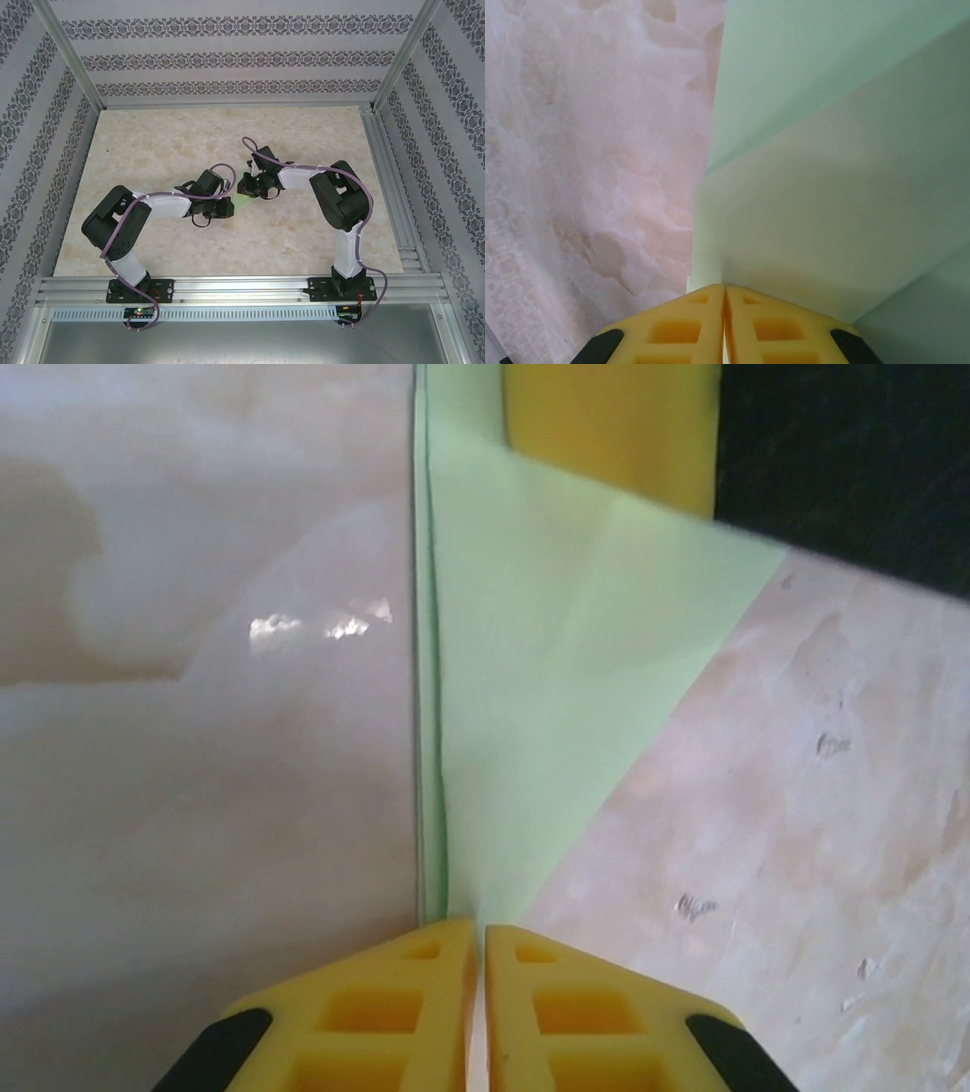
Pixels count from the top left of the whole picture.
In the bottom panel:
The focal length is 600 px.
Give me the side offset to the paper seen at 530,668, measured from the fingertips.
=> 0.8 centimetres to the right
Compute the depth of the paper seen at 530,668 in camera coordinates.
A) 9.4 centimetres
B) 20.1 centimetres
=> A) 9.4 centimetres
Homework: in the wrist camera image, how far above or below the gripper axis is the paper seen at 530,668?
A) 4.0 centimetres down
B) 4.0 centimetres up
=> B) 4.0 centimetres up
